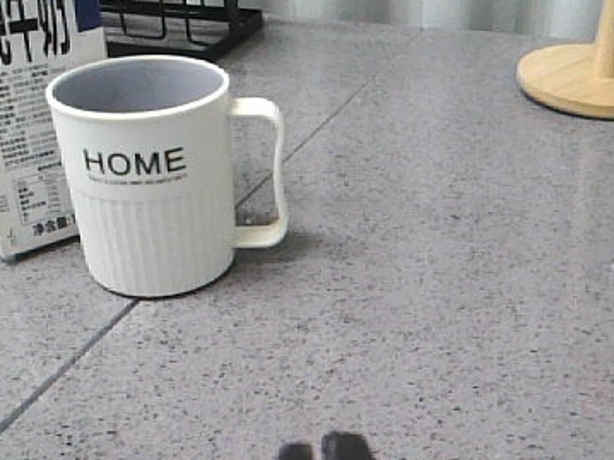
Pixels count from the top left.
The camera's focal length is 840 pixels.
Q1. Could you estimate how far the spot at (267,158) is from the camera?
A1. 550 millimeters

Q2. Can you measure the cup seen at (149,175) to the milk seen at (4,70)?
A2. 88 millimeters

Q3. From the camera's viewpoint, is the cup seen at (149,175) closer in than the spot at (503,450)? Return a boolean.
A3. false

Q4. closer to camera: the spot at (38,318) or the spot at (479,110)?
A4. the spot at (38,318)

